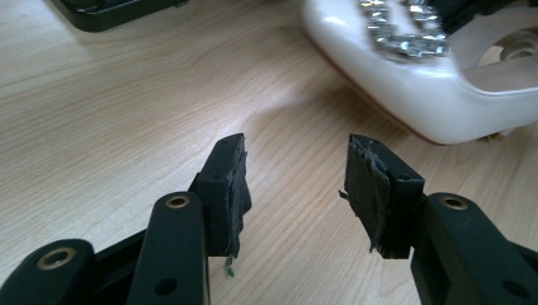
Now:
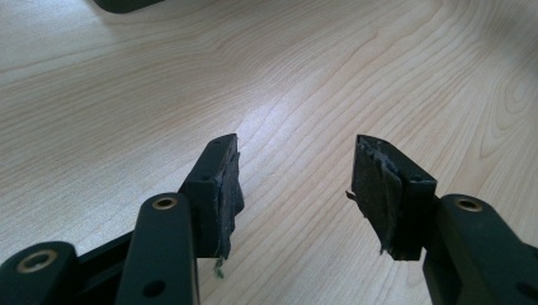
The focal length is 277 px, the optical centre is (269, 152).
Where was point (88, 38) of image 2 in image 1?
[62, 58]
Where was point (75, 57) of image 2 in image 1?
[48, 78]
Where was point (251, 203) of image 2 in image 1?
hidden
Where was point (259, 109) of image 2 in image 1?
[233, 124]
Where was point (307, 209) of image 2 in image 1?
[279, 221]
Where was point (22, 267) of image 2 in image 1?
on the gripper
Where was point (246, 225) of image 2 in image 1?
hidden
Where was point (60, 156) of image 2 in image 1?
[31, 177]
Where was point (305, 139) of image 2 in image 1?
[278, 151]
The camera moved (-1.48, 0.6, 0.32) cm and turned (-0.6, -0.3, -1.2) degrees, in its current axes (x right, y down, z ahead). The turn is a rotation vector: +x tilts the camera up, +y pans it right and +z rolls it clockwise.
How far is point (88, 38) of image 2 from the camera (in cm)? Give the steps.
In image 1: (62, 58)
Lens distortion: small
Corrected for the turn = (62, 58) rotated by (0.6, 0.3, 1.2) degrees = (66, 51)
Shift in x = 66 - 88 = -22 px
Pixels from centre = 66 - 269 = -203 px
Depth = (focal length * move right - pixels from centre * move ahead) / shift = (277 * (-1.48) - (-203) * 0.32) / (-22) = (-409.96 - (-64.96)) / (-22) = -345 / (-22) = 15.7 cm
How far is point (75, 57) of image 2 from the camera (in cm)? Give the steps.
In image 1: (48, 78)
Lens distortion: small
Corrected for the turn = (48, 78) rotated by (0.6, 0.3, 1.2) degrees = (51, 71)
Shift in x = 51 - 75 = -24 px
Pixels from centre = 51 - 269 = -218 px
Depth = (focal length * move right - pixels from centre * move ahead) / shift = (277 * (-1.48) - (-218) * 0.32) / (-24) = (-409.96 - (-69.76)) / (-24) = -340.2 / (-24) = 14.2 cm
